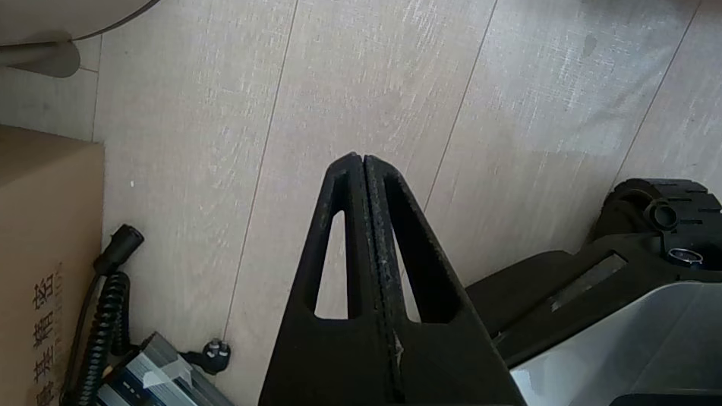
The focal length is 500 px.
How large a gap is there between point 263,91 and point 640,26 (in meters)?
0.38

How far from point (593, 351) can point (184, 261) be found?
45.5 cm

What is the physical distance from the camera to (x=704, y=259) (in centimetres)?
41.5

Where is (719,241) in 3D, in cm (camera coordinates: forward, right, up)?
(41.3, 28.3, -3.0)

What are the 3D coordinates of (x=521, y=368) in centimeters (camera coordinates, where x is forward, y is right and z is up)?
(40.5, 12.7, -13.2)

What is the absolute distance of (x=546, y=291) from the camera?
0.45 meters

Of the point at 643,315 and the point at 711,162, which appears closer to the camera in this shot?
the point at 643,315

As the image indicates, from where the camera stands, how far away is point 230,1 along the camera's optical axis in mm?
483

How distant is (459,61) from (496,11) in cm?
5.7

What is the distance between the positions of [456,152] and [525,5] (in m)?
0.16

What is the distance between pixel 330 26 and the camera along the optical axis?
490 mm

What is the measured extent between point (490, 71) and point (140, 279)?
0.49 metres

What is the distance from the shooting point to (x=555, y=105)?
0.53 metres

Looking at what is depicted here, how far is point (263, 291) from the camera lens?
2.044 feet

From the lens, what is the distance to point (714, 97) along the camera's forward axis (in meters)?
0.53

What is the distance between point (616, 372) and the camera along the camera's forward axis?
1.329 feet

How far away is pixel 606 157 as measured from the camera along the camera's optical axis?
0.55 metres

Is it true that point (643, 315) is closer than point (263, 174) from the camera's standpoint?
Yes

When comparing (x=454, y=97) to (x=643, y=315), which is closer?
(x=643, y=315)

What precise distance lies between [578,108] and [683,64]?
0.10 metres

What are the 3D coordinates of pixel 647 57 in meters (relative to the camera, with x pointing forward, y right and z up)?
(0.510, 0.284, 0.146)
